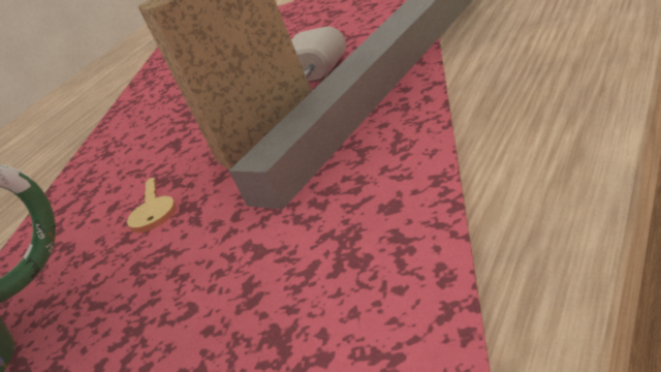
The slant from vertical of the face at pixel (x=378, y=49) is 89°.
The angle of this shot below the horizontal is 29°.
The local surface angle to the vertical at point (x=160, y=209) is 89°.
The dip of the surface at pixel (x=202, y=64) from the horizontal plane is 90°.
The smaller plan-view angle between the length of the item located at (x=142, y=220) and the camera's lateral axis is 67°.
